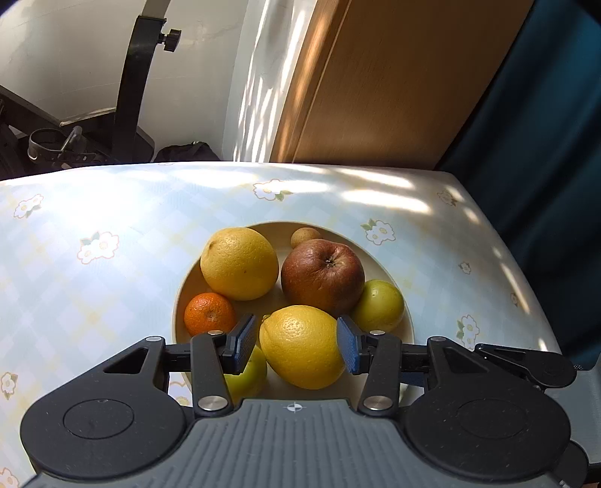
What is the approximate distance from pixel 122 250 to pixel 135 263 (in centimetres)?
2.1

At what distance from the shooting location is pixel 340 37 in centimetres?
24.9

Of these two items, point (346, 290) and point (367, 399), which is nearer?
point (367, 399)

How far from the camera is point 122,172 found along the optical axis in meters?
0.283

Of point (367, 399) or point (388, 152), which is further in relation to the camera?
point (388, 152)

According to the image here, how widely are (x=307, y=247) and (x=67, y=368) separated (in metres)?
0.219

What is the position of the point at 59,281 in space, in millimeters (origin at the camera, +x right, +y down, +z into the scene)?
(-215, 25, 187)

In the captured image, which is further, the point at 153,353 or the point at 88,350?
the point at 88,350

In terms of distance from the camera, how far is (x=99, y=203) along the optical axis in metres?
0.247

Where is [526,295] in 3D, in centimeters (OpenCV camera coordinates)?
(38.4, 7.0, 34.8)

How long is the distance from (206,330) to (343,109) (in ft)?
1.062

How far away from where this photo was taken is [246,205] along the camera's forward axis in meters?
0.297

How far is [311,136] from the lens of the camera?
372mm

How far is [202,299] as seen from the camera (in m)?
0.188

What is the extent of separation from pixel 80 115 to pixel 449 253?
828 mm

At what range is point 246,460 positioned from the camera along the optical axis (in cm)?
4.3

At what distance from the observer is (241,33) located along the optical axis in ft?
2.113

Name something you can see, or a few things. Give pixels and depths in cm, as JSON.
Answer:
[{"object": "lemon", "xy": [302, 348], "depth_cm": 16.8}]
